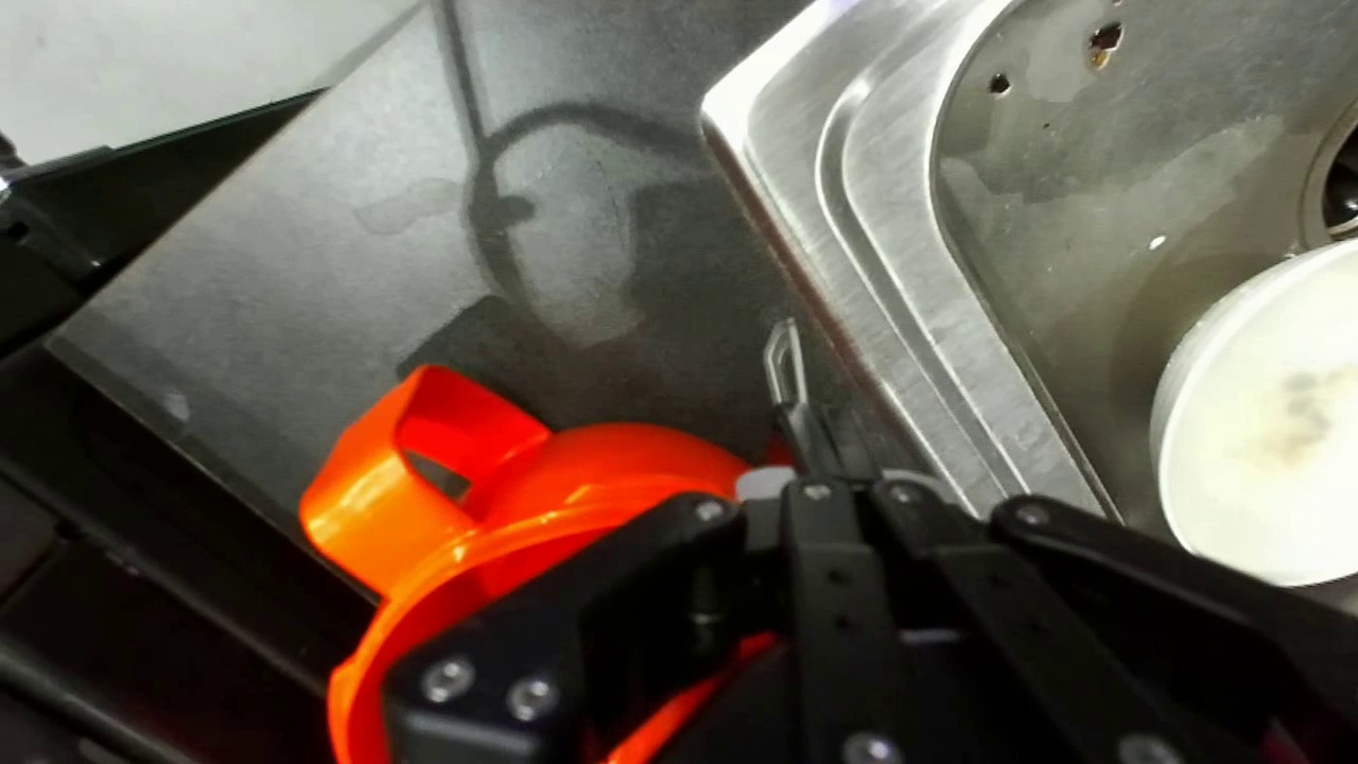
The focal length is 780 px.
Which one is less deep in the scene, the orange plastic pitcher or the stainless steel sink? orange plastic pitcher
